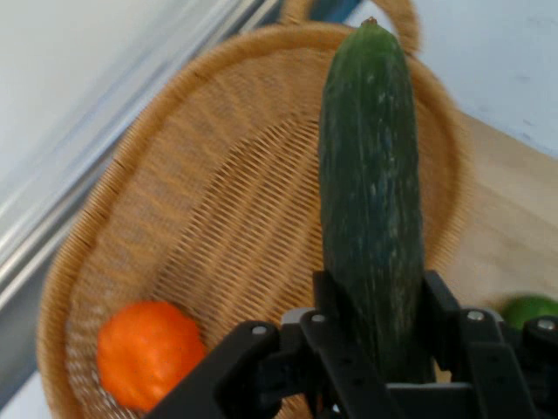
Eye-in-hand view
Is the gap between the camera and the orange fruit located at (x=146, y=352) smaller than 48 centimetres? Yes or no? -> Yes
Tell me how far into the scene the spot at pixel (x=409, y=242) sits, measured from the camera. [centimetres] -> 15.9 centimetres
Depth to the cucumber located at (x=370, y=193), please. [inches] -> 6.1 inches
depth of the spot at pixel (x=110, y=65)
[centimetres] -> 58.0 centimetres
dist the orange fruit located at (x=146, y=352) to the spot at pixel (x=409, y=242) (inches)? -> 10.3 inches
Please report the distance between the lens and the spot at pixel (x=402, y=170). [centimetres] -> 15.8 centimetres
